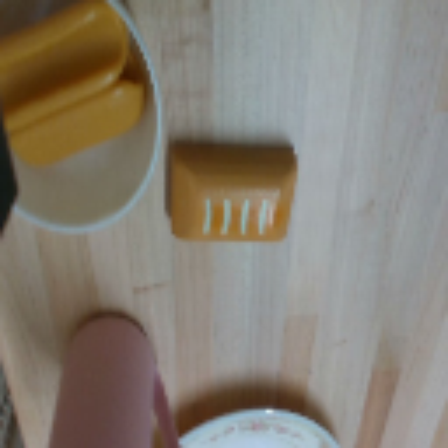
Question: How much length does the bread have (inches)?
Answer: 3.5

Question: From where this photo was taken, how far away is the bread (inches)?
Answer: 12.2

